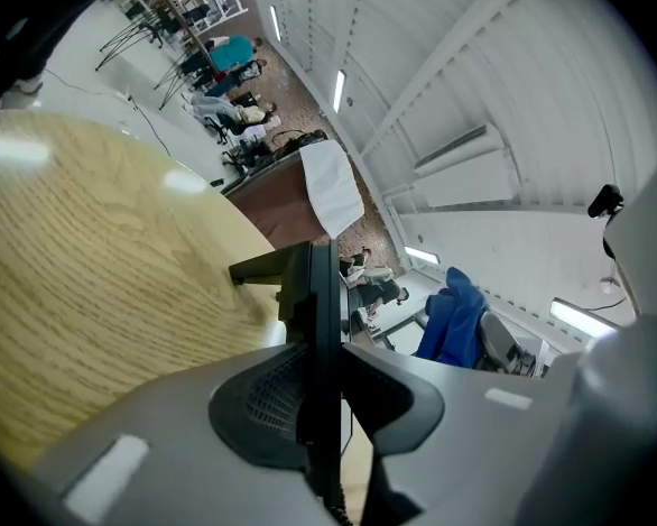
For this photo, is the point at <224, 120> or the point at <379, 110> closer to the camera? Use a full sentence. Of the point at <224, 120> and the point at <379, 110>, the camera is closer to the point at <224, 120>.
For this photo, is the point at <406, 114> or the point at <190, 132> closer to the camera? Use a full sentence. Of the point at <406, 114> and the point at <190, 132>, the camera is closer to the point at <190, 132>.
For this photo, is the point at <441, 232> or the point at <220, 141> closer to the camera? Use a full sentence. Of the point at <441, 232> and the point at <220, 141>, the camera is closer to the point at <220, 141>.
What's the camera's distance to the point at <405, 159>, in m? Use a full sentence. The camera sees the point at <405, 159> at a depth of 2.81 m.
Distance from the point at <379, 110> to the point at <220, 141>, in m? Use a full sentence. As the crow flies, the point at <220, 141> to the point at <379, 110> is 3.01 m.
What is the distance between the point at <224, 120> and the point at <441, 232>, measured point to point, in m? Use a full sentence. The point at <441, 232> lies at a distance from the point at <224, 120> of about 4.58 m.
Work out how far the point at <406, 114> is from the point at <405, 159>. I need it in m. Use a full sentence. The Euclidean distance from the point at <406, 114> to the point at <405, 159> measures 0.87 m.
